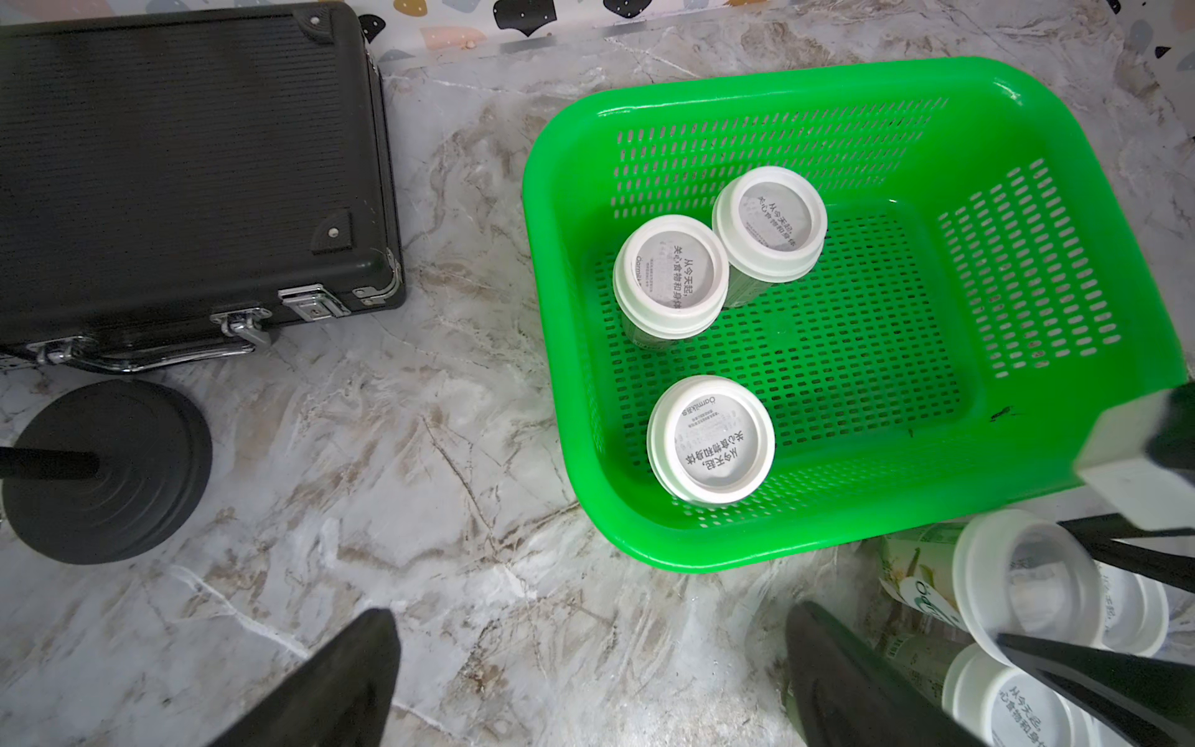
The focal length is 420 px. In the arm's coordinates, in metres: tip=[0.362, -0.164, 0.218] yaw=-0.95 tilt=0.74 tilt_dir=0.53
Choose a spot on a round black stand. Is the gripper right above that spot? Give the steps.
Round black stand: at (106, 470)
Spot straight below the gripper: (565, 545)
Gap right in the image ≈ -0.290 m
Gap up in the image ≈ 0.044 m
Image right, in the arm's axes = (cos(yaw), sin(yaw)) = (cos(-0.95), sin(-0.95)) = (0.582, -0.813)
Image up, in the arm's axes = (-sin(yaw), cos(yaw)) = (0.813, 0.582)
Move = gap right × image right + gap up × image up = -0.290 × (0.582, -0.813) + 0.044 × (0.813, 0.582) = (-0.133, 0.261) m
New position = tip + move = (0.362, -0.164) + (-0.133, 0.261) = (0.229, 0.097) m
Length of the move = √((-0.133)² + 0.261²) = 0.293 m
Lined up (within 0.02 m)? 0.293 ≥ 0.02, so no
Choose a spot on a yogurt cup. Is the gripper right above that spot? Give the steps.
Yogurt cup: at (711, 437)
Spot straight below the gripper: (565, 545)
Gap right in the image ≈ 0.080 m
Gap up in the image ≈ 0.060 m
Image right, in the arm's axes = (cos(yaw), sin(yaw)) = (cos(-0.95), sin(-0.95)) = (0.582, -0.813)
Image up, in the arm's axes = (-sin(yaw), cos(yaw)) = (0.813, 0.582)
Move = gap right × image right + gap up × image up = 0.080 × (0.582, -0.813) + 0.060 × (0.813, 0.582) = (0.095, -0.030) m
New position = tip + move = (0.362, -0.164) + (0.095, -0.030) = (0.457, -0.194) m
Length of the move = √(0.095² + (-0.030)²) = 0.100 m
Lined up (within 0.02 m)? 0.100 ≥ 0.02, so no
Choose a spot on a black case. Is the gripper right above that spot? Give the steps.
Black case: at (196, 188)
Spot straight below the gripper: (565, 545)
Gap right in the image ≈ -0.237 m
Gap up in the image ≈ 0.205 m
Image right, in the arm's axes = (cos(yaw), sin(yaw)) = (cos(-0.95), sin(-0.95)) = (0.582, -0.813)
Image up, in the arm's axes = (-sin(yaw), cos(yaw)) = (0.813, 0.582)
Move = gap right × image right + gap up × image up = -0.237 × (0.582, -0.813) + 0.205 × (0.813, 0.582) = (0.029, 0.312) m
New position = tip + move = (0.362, -0.164) + (0.029, 0.312) = (0.391, 0.148) m
Length of the move = √(0.029² + 0.312²) = 0.313 m
Lined up (within 0.02 m)? 0.313 ≥ 0.02, so no
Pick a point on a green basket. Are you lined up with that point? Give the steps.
Green basket: at (935, 364)
Spot straight below the gripper: (565, 545)
Gap right in the image ≈ 0.292 m
Gap up in the image ≈ 0.127 m
Image right, in the arm's axes = (cos(yaw), sin(yaw)) = (cos(-0.95), sin(-0.95)) = (0.582, -0.813)
Image up, in the arm's axes = (-sin(yaw), cos(yaw)) = (0.813, 0.582)
Move = gap right × image right + gap up × image up = 0.292 × (0.582, -0.813) + 0.127 × (0.813, 0.582) = (0.273, -0.163) m
New position = tip + move = (0.362, -0.164) + (0.273, -0.163) = (0.635, -0.327) m
Length of the move = √(0.273² + (-0.163)²) = 0.318 m
Lined up (within 0.02 m)? 0.318 ≥ 0.02, so no
